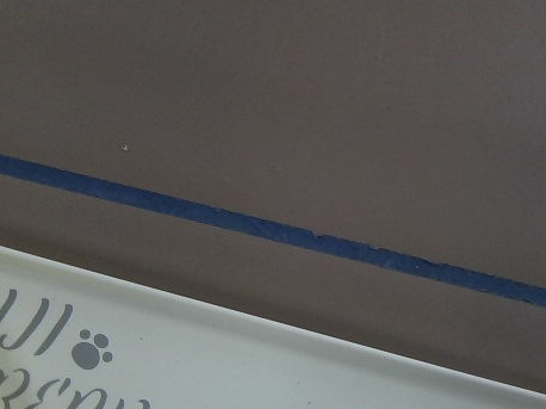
Could you tell me how far apart the spot at pixel <323, 252> and the spot at pixel <67, 149> really are in inches? Roughly is fine.
6
Guess how far the spot at pixel <67, 149> is from the lens. (Unit: inches) Roughly is fine.
12
The spot at pixel <545, 99> and the spot at pixel <151, 193>: distance in inches? Roughly is fine.
9
Compute the norm of the vector from the spot at pixel <38, 261> to the spot at pixel <233, 227>. (Unit: inches) Roughly is fine.
4
